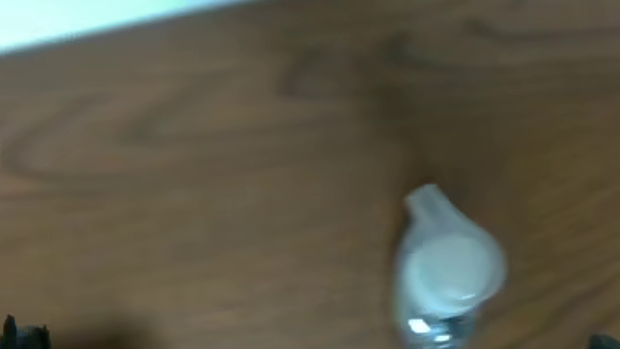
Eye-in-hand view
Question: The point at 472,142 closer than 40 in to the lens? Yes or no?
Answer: yes

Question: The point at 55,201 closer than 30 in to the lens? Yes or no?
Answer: yes

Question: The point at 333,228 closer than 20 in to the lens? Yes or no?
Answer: yes

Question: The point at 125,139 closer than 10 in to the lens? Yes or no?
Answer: no

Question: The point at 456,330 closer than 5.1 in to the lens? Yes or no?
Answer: no

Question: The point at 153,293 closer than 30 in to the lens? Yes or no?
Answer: yes

